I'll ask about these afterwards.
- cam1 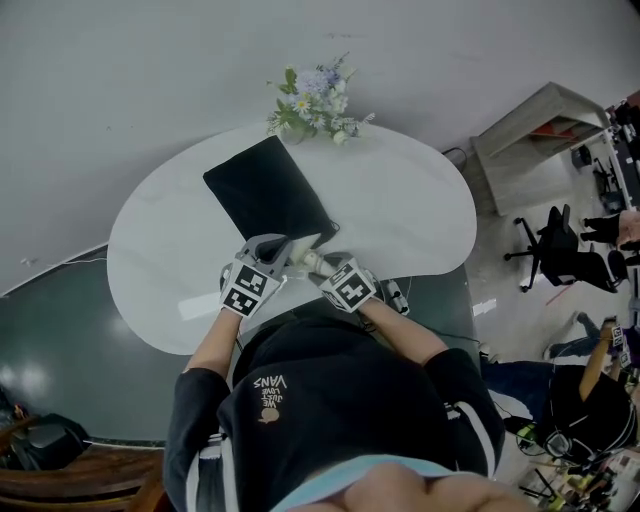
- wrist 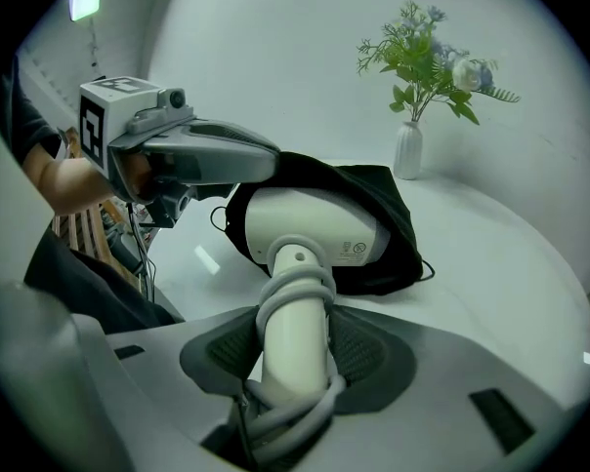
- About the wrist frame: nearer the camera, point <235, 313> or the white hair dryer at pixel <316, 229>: Point <235, 313>.
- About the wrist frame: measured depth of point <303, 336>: 7 centimetres.
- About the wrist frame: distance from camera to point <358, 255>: 11 centimetres.
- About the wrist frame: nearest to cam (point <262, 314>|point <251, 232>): Point <262, 314>.
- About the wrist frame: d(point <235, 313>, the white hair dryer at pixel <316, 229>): 8 centimetres.
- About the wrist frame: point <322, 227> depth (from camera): 11 centimetres.
